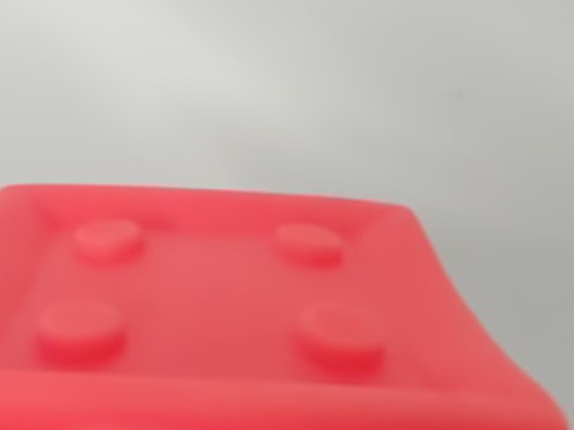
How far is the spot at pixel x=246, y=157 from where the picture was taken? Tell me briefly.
20.2 cm or so.
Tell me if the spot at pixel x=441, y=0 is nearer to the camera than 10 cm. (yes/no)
No
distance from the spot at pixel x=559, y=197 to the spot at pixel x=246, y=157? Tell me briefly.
Best guess: 7.5 cm.
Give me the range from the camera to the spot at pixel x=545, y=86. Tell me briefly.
20.4 cm, roughly.
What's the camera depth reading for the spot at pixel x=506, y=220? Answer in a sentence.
Its depth is about 21.3 cm.
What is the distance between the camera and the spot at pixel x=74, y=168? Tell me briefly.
19.8 cm from the camera.
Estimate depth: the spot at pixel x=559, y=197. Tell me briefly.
Around 21.2 cm.
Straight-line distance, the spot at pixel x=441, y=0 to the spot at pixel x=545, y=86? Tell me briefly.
About 3.2 cm apart.
